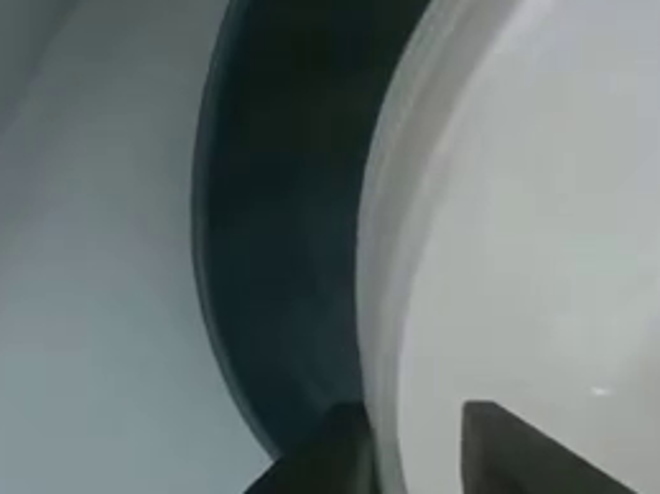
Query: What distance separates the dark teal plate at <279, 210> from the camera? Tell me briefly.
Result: The camera sees the dark teal plate at <279, 210> at a depth of 13.2 cm.
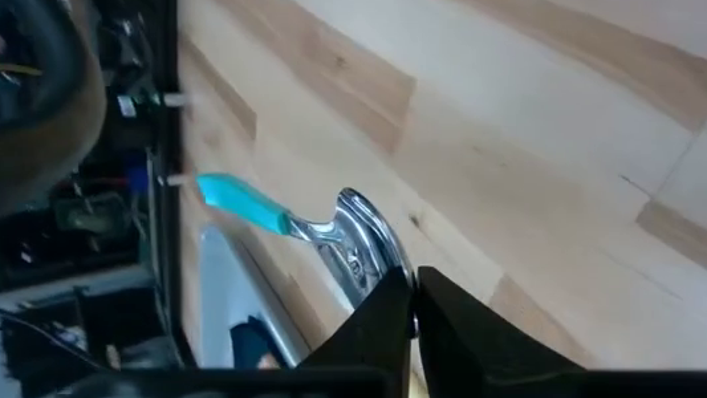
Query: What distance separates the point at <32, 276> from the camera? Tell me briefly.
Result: The camera sees the point at <32, 276> at a depth of 469.5 cm.
